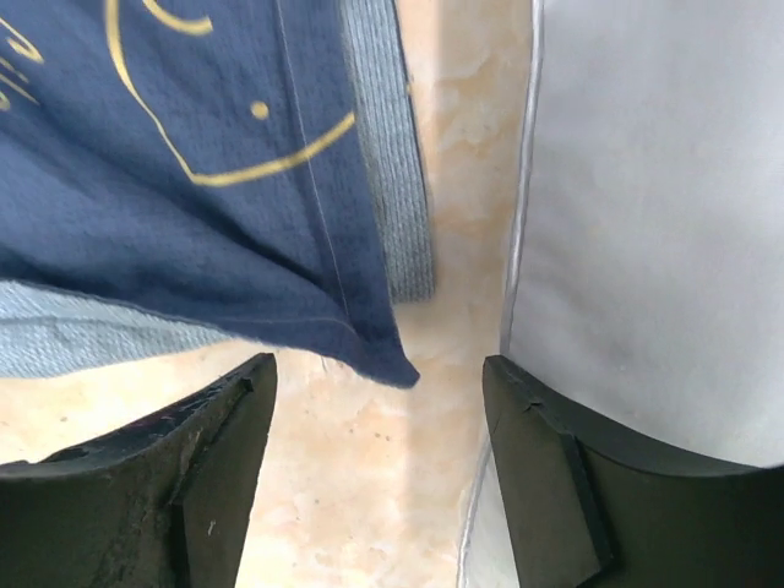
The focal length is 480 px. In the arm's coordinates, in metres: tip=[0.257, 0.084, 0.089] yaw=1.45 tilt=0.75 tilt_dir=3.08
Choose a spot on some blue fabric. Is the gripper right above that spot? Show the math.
Blue fabric: pixel (156, 190)
Where the gripper would land: (388, 323)
Error right in the picture ≈ -0.100 m
Error up in the picture ≈ 0.059 m
Picture right, in the arm's axes = (cos(yaw), sin(yaw)) = (cos(1.45), sin(1.45)) = (0.121, 0.993)
Picture up, in the arm's axes = (-sin(yaw), cos(yaw)) = (-0.993, 0.121)
Move = error right × picture right + error up × picture up = -0.100 × (0.121, 0.993) + 0.059 × (-0.993, 0.121) = (-0.071, -0.092) m
Target = tip + move = (0.257, 0.084) + (-0.071, -0.092) = (0.186, -0.008) m
Distance to move = √((-0.071)² + (-0.092)²) = 0.116 m
Lined up (within 0.02 m)? 0.116 ≥ 0.02, so no
